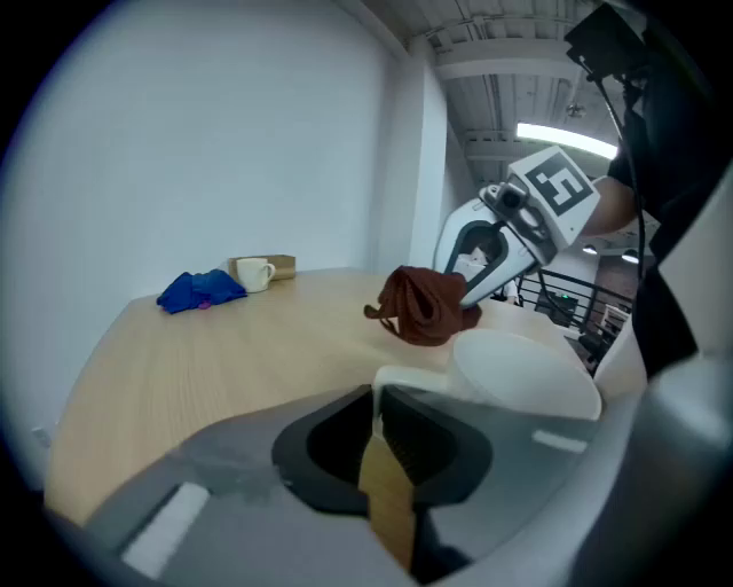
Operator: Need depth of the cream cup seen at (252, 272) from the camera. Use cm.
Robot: around 41.3cm
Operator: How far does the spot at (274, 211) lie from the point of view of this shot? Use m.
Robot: around 0.573m
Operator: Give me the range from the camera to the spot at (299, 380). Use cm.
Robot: around 17.2cm
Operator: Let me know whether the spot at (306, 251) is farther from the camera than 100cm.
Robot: no
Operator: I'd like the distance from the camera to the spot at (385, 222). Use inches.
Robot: around 38.4in
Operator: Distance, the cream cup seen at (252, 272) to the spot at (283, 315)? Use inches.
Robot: around 8.2in
